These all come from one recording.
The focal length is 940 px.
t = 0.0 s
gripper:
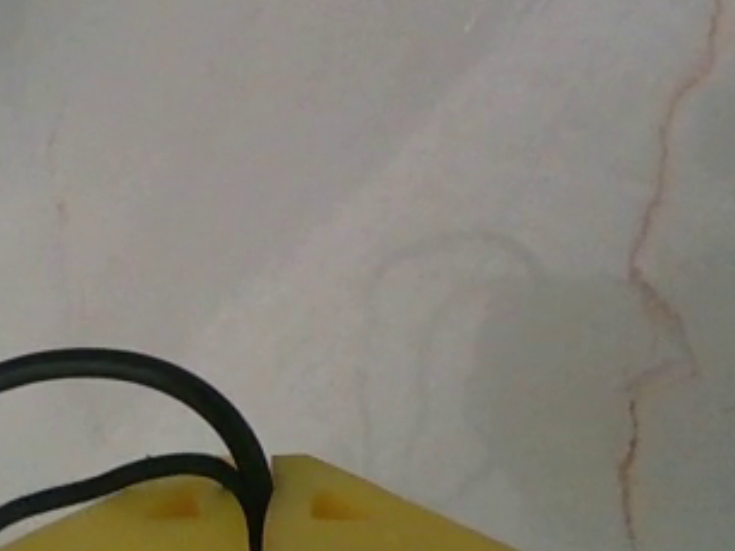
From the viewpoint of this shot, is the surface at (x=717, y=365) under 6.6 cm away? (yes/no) no
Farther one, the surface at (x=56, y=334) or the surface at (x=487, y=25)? surface at (x=56, y=334)
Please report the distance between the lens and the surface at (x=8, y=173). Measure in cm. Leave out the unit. 15.7
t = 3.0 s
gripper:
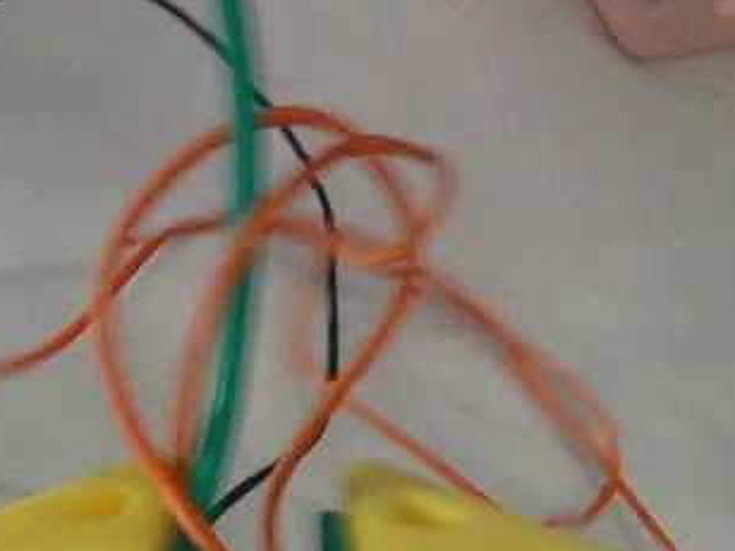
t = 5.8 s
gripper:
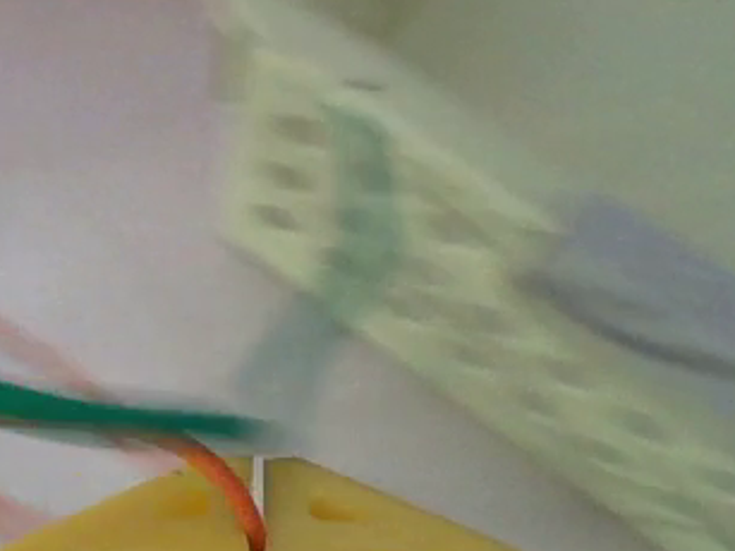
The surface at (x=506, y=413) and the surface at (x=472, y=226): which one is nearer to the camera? surface at (x=472, y=226)
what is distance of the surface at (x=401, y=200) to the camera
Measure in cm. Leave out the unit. 15.3
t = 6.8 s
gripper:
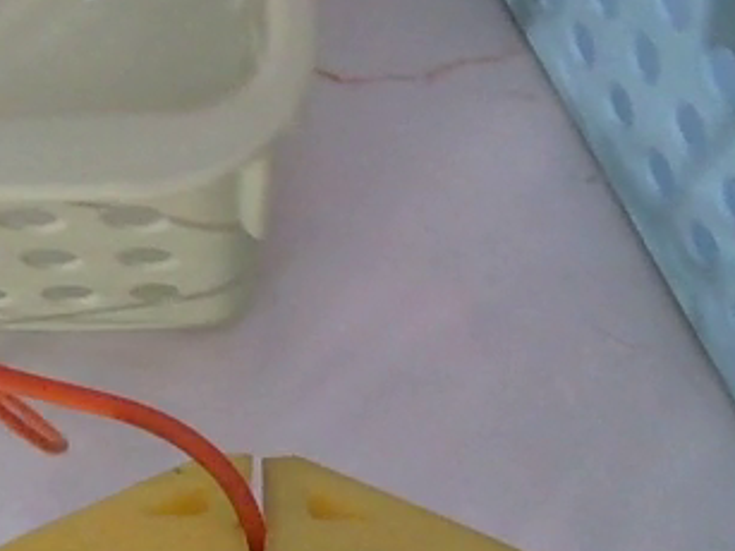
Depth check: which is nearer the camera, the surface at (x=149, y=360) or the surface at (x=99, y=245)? surface at (x=99, y=245)
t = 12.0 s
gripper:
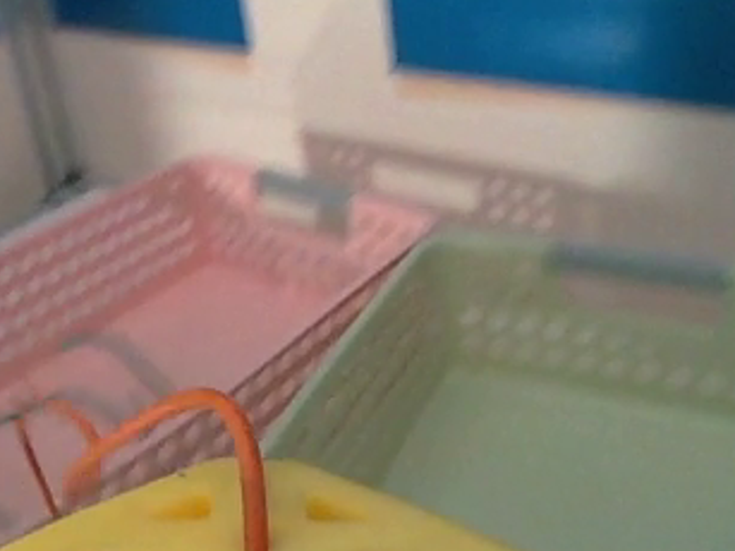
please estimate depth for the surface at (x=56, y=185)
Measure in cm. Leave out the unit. 87.5
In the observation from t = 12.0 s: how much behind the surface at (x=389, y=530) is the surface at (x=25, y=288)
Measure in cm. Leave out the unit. 46.9
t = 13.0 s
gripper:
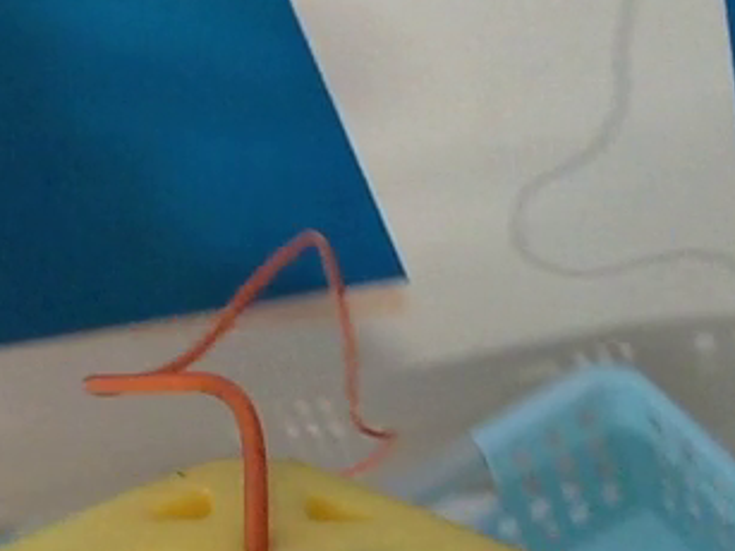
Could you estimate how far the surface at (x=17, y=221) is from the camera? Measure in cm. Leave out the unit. 36.5
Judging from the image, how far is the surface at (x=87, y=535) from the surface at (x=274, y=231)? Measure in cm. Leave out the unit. 28.6
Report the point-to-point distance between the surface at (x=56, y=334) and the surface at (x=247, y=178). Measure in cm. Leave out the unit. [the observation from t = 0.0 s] 4.7
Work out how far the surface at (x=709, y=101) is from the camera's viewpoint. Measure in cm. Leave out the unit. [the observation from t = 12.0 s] 49.1
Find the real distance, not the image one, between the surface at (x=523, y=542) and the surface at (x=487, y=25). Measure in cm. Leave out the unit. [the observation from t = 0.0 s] 6.8
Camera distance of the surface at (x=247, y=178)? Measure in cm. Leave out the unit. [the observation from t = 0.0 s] 13.9
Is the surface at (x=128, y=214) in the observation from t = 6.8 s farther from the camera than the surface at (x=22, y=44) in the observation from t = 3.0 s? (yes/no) no
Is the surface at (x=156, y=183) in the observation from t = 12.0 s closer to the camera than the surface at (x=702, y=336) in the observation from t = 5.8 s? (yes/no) no
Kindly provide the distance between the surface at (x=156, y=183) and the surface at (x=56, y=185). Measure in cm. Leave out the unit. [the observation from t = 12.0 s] 31.3
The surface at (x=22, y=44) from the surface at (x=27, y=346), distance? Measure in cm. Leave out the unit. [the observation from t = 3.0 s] 6.4
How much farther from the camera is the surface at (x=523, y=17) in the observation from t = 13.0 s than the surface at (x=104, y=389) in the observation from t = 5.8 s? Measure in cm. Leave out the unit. 10.7
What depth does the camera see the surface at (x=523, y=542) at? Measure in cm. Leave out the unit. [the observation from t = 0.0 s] 13.0
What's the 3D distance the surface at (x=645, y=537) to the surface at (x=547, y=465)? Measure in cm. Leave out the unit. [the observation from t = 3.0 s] 1.9
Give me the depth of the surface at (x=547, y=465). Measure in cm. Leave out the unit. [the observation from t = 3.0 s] 17.0
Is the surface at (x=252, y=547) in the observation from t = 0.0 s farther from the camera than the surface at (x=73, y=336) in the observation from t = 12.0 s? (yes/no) no
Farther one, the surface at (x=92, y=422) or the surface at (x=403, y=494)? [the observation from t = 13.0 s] surface at (x=92, y=422)
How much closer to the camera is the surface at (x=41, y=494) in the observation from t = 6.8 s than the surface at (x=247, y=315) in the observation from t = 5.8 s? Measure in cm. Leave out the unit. 3.5
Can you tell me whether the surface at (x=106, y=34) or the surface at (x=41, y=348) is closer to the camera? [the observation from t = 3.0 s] surface at (x=41, y=348)
